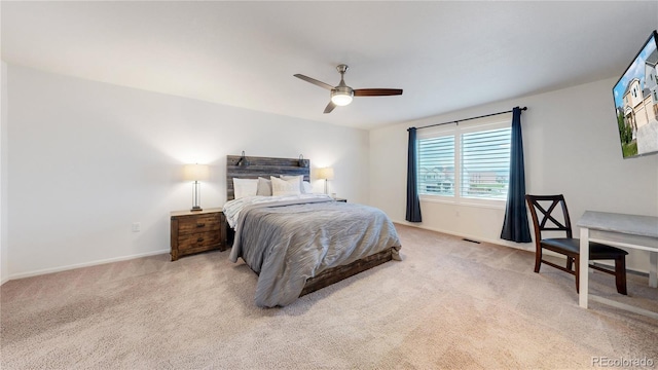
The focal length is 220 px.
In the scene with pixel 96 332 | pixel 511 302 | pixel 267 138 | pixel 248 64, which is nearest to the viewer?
pixel 96 332

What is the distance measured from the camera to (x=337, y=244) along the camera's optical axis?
7.93ft

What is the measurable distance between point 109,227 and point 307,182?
124 inches

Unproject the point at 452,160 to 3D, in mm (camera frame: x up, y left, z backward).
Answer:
(486, -2494, -4473)

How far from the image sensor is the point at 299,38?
203cm

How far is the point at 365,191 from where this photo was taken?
6145 millimetres

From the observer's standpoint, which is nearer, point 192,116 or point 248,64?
point 248,64

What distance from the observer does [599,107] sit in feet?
9.62

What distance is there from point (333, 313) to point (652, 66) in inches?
119

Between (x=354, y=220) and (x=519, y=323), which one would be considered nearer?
(x=519, y=323)

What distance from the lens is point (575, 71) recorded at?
8.77 ft

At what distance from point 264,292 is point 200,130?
3000 millimetres

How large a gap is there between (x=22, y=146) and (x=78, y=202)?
816 millimetres

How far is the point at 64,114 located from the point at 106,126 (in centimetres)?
39

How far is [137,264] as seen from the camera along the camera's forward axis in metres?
2.99

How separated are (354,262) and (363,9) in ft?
8.02

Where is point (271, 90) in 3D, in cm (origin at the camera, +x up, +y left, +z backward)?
(139, 84, -328)

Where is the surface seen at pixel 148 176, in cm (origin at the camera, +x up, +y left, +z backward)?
(13, 270, -333)

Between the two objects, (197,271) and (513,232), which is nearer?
(197,271)

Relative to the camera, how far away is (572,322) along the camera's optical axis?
180cm

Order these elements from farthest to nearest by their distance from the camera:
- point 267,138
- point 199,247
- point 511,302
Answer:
1. point 267,138
2. point 199,247
3. point 511,302

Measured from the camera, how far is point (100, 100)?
9.75 feet

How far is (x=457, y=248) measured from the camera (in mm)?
3637
